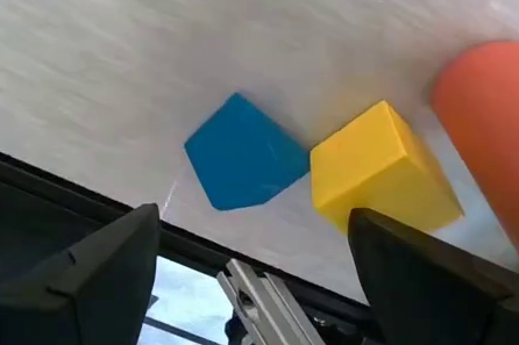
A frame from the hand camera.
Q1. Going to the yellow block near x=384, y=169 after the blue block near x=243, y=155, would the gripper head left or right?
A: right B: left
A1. A

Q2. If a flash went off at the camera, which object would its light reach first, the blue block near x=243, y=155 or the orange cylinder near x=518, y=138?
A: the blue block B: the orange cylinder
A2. B

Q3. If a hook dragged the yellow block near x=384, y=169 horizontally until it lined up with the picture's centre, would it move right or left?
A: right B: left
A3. B

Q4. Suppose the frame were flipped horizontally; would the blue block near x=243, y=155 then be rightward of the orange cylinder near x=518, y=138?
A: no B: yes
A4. B

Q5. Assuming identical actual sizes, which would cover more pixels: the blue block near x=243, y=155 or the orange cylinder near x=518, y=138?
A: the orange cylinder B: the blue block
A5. A

